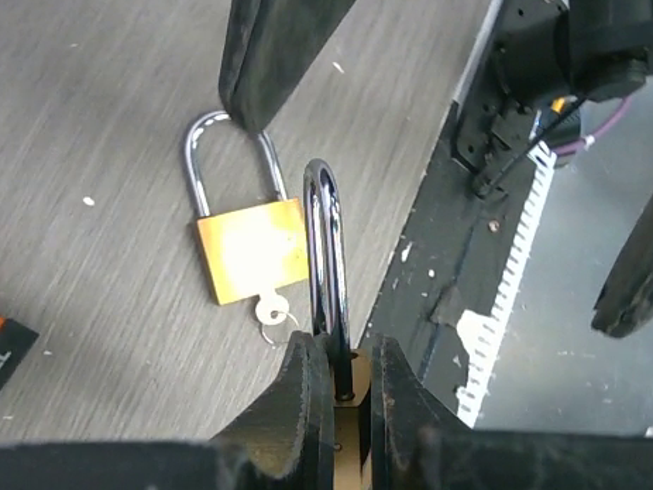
<question>Is the separation between the surface at 587,366 and the camera under 20 cm?</question>
<answer>No</answer>
<question>Is the separation between the surface at 566,74 and the camera under 20 cm?</question>
<answer>No</answer>
<question>Is the separation between the surface at 205,209 and the camera under 10 cm?</question>
<answer>No</answer>
<question>Is the separation between the surface at 230,161 and the camera under 63 cm?</question>
<answer>Yes</answer>
